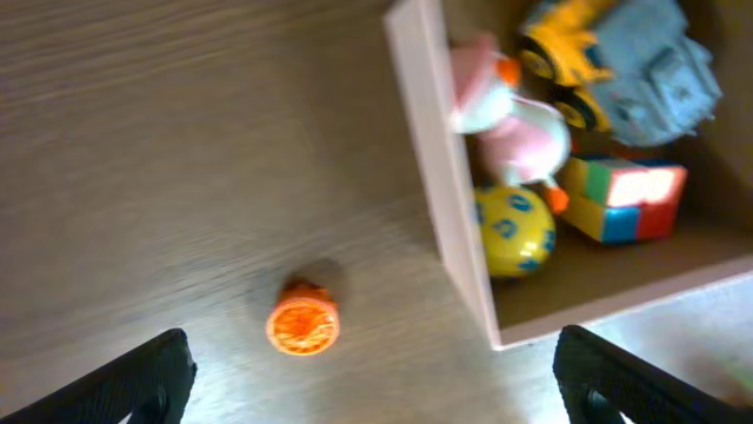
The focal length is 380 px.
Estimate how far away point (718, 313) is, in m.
0.355
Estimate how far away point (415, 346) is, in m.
0.332
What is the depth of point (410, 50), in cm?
20.5
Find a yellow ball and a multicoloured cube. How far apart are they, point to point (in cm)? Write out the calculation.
Yellow ball: pixel (515, 222), depth ~ 23.3 cm
Multicoloured cube: pixel (624, 192), depth ~ 24.0 cm
Gap across the image ~ 7.4 cm
Depth gap = 24.0 - 23.3 = 0.7 cm
Straight-line distance = sqrt(gap across the image**2 + depth gap**2) = sqrt(7.4**2 + 0.7**2) = 7.4 cm
